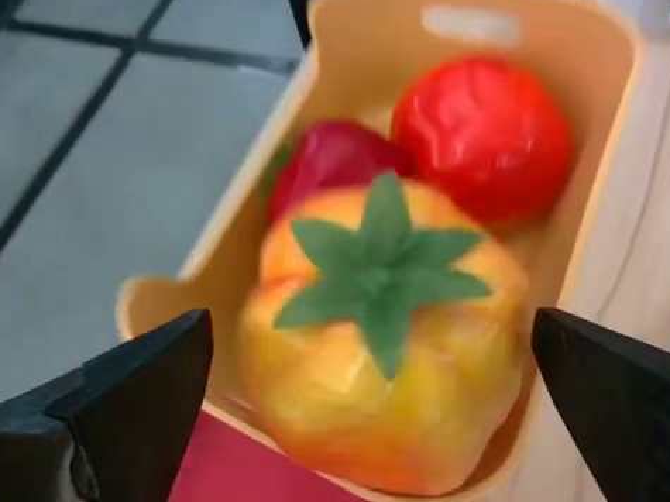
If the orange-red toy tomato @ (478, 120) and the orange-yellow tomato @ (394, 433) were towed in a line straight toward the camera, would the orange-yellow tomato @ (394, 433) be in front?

yes

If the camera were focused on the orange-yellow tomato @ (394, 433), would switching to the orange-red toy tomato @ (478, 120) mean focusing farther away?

yes

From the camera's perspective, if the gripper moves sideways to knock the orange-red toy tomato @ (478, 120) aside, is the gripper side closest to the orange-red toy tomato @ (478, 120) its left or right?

right

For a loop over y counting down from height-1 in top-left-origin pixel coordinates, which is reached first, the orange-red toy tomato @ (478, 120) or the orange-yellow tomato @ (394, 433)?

the orange-yellow tomato

